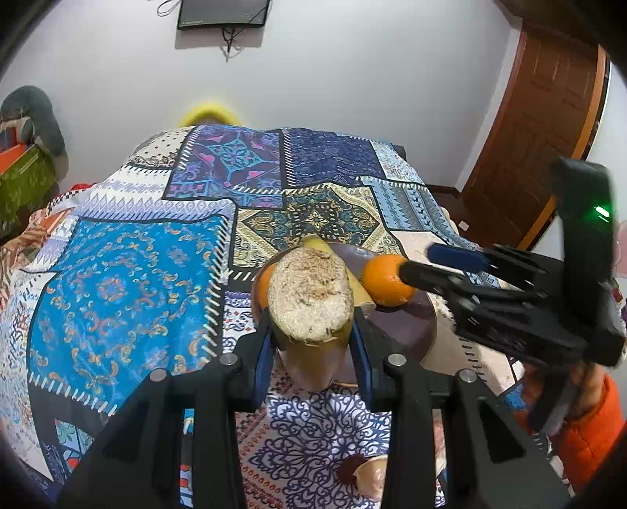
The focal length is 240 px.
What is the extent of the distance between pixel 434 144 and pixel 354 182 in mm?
1563

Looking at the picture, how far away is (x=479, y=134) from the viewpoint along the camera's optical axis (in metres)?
1.567

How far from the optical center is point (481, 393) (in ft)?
0.173

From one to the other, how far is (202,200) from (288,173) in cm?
17.6

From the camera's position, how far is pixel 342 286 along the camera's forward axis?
10.5 centimetres

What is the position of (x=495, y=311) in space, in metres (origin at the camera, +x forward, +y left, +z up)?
(0.093, -0.091, -0.029)

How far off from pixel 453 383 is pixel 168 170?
43.8 cm

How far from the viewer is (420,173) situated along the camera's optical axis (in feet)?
5.705

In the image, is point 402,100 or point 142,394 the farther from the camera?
point 402,100

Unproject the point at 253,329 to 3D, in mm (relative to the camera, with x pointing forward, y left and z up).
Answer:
(208, 56, -70)

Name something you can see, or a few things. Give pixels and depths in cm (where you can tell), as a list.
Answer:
- orange (386,280): 23.5 cm
- wooden door (549,129)
- brown plate (404,333): 22.7 cm

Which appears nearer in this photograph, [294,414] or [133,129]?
[294,414]

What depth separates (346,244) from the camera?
33.2cm

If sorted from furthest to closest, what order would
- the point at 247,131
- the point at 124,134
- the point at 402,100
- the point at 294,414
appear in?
the point at 402,100 → the point at 124,134 → the point at 247,131 → the point at 294,414

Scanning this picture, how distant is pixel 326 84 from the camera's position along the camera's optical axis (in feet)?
3.444

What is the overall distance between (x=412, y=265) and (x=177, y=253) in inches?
9.89

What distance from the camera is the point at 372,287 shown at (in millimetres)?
240

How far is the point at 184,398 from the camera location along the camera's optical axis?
0.062 meters
